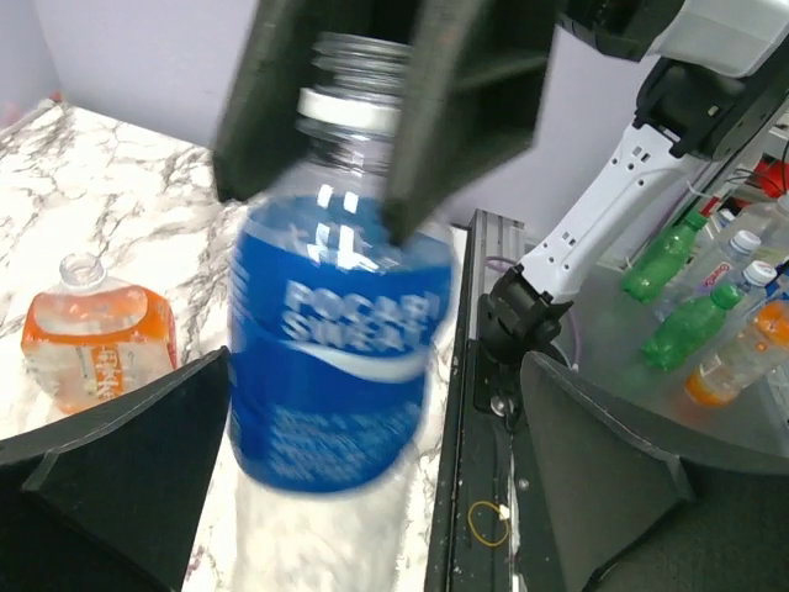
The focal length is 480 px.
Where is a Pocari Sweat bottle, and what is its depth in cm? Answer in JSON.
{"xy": [338, 311], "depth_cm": 10.7}
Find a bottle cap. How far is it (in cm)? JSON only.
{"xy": [760, 274], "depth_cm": 63.3}
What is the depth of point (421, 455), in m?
0.544
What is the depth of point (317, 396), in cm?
11.5
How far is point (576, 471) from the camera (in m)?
0.105
